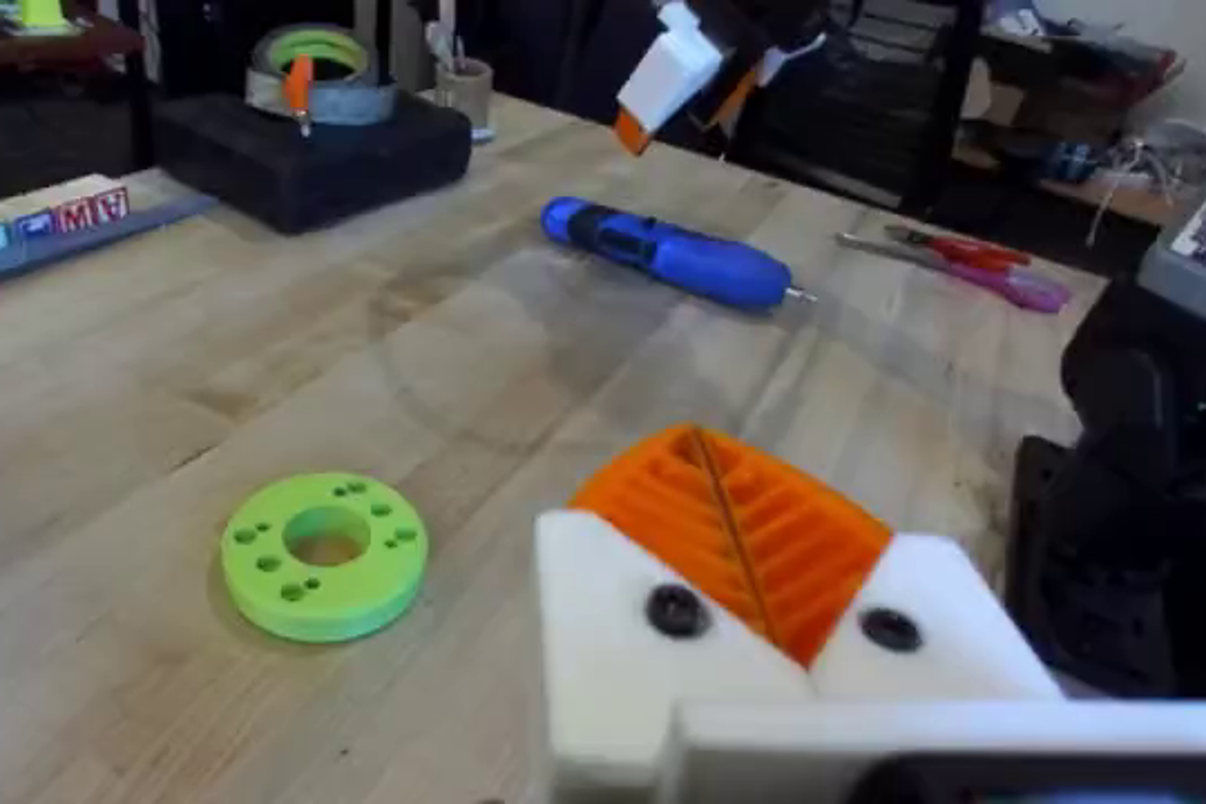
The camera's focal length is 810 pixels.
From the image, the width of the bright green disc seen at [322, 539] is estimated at 0.09m.
